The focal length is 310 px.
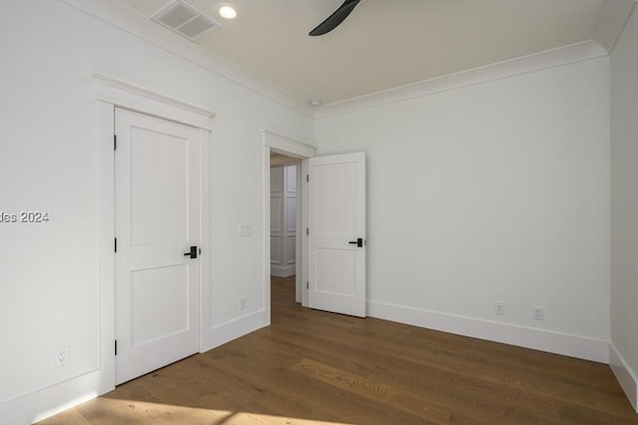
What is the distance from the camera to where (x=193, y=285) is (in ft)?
9.38

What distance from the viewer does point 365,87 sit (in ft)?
12.6

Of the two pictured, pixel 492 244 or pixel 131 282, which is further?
pixel 492 244

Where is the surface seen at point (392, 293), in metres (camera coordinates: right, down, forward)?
(0.92, 1.02, 3.96)

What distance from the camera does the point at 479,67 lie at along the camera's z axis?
3.36 metres

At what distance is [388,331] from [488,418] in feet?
5.09

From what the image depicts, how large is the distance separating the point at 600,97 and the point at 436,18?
1.73m

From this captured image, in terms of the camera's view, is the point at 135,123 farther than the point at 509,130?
No

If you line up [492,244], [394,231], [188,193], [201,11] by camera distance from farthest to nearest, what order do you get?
[394,231] → [492,244] → [188,193] → [201,11]

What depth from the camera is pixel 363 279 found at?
4.03 m

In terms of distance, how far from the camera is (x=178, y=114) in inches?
107

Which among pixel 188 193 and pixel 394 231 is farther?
pixel 394 231

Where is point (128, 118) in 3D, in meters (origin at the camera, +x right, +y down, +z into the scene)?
(-1.48, -0.73, 2.40)

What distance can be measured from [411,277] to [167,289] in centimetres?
271

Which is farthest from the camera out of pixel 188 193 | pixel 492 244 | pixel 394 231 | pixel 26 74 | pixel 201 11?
pixel 394 231

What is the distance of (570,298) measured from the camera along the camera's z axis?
3.00 meters

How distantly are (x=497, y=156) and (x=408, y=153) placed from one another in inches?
37.7

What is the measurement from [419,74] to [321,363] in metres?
3.14

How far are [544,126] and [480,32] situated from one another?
45.4 inches

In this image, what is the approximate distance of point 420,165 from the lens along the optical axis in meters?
3.83

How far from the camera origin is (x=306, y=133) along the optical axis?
4.45 m

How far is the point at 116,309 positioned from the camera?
7.53ft

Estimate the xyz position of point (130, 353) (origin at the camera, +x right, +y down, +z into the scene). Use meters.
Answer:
(-1.47, 1.10, 2.38)
